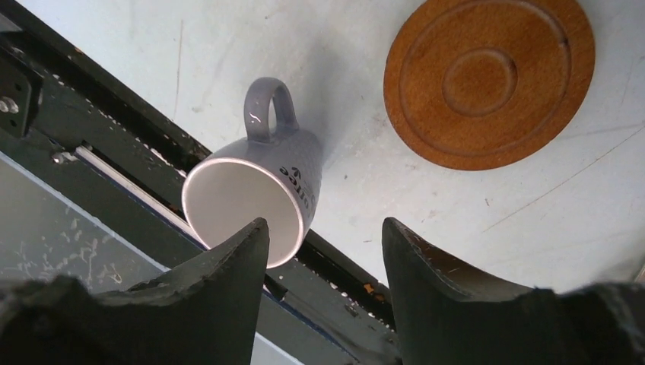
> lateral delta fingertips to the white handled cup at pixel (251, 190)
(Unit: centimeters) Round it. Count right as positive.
-4
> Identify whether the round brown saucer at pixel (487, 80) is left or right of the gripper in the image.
right
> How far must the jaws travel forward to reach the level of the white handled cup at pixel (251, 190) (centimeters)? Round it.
4
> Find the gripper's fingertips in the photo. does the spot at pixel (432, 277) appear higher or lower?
lower
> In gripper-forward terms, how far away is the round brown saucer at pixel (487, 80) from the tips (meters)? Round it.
0.09
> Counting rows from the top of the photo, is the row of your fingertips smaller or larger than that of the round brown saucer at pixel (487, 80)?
larger
